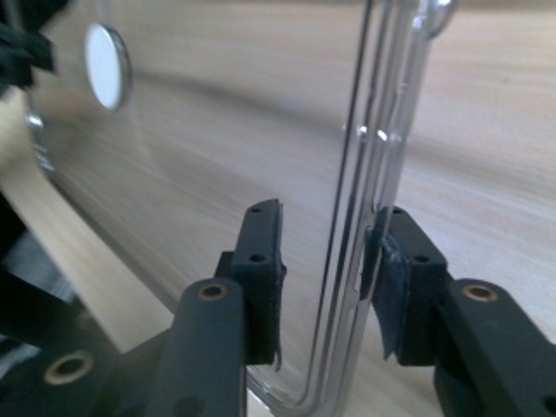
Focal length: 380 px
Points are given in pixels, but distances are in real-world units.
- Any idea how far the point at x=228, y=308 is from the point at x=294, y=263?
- Best guess: 10 cm.
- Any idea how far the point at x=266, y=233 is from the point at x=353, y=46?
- Best guess: 16 cm.
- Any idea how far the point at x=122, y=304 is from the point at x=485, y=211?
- Best guess: 19 cm.
